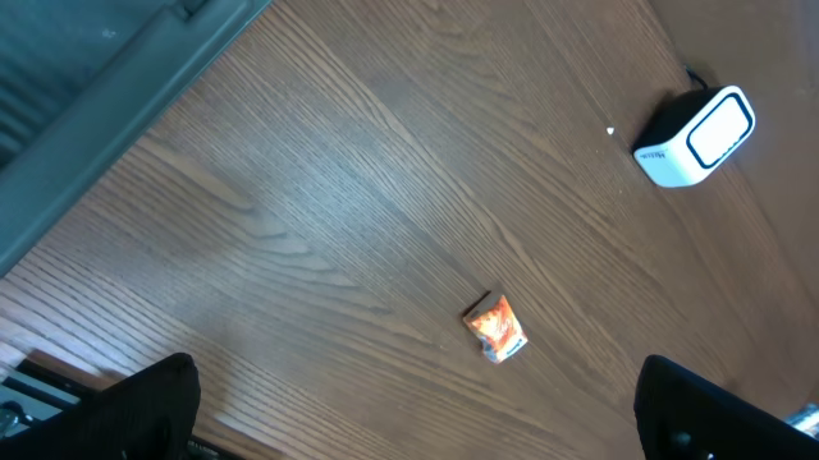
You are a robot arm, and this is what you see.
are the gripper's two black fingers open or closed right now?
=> they're open, with a wide gap between them.
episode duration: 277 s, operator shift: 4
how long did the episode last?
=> the episode lasted 277 s.
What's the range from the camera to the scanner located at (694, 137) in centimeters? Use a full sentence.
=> The distance from the camera to the scanner located at (694, 137) is 53.0 cm.
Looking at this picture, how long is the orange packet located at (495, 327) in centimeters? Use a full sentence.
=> The physical length of the orange packet located at (495, 327) comes to roughly 7.8 cm.
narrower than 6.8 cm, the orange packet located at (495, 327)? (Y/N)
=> Y.
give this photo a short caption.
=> gripper above a wood-grain tabletop
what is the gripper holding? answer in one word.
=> nothing
